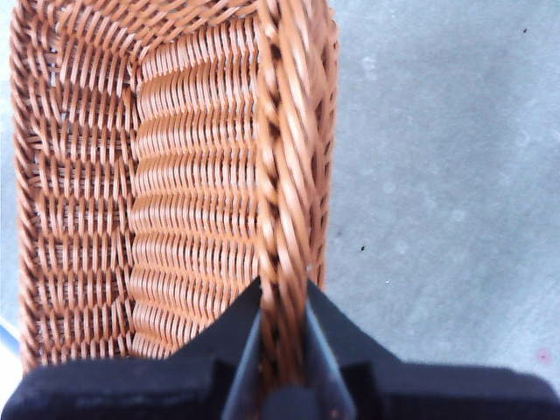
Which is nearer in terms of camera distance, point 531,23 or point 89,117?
point 89,117

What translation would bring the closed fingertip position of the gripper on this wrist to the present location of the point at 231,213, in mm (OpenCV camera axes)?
(-26, -24, 49)

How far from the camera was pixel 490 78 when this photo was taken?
1.141ft

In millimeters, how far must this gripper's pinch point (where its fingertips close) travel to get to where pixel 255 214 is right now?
49

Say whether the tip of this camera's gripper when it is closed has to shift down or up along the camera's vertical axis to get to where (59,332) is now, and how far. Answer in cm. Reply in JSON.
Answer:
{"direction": "down", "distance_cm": 4.0}

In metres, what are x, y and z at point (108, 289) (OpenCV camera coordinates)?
(-0.101, 0.046, 0.225)

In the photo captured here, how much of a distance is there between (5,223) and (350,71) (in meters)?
0.404

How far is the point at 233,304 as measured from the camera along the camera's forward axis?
0.105 meters

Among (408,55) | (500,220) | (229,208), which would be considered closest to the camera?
(229,208)

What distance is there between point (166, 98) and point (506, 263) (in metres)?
0.286

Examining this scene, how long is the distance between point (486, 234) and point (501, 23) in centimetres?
19.0

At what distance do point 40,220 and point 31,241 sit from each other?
0.011 metres

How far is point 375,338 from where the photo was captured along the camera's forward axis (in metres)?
0.336

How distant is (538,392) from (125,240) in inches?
8.73

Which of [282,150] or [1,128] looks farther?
[1,128]

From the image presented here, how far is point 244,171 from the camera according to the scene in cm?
18.0

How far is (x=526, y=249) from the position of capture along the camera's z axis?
32.1 centimetres

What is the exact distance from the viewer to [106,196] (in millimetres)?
230

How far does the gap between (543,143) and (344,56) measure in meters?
0.191

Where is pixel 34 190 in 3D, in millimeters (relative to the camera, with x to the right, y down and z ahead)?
(-132, -10, 207)

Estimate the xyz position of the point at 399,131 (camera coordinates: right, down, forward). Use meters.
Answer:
(0.102, -0.070, 0.358)

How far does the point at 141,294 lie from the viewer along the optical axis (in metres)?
0.222

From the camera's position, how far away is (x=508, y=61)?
34.7 centimetres

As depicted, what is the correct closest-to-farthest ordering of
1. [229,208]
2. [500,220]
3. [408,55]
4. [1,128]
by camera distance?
[229,208]
[500,220]
[408,55]
[1,128]

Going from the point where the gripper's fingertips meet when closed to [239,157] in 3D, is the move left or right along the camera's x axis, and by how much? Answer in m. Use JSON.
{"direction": "left", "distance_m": 0.022}

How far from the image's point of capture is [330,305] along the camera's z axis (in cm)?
10.6

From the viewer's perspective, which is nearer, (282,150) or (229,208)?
(282,150)
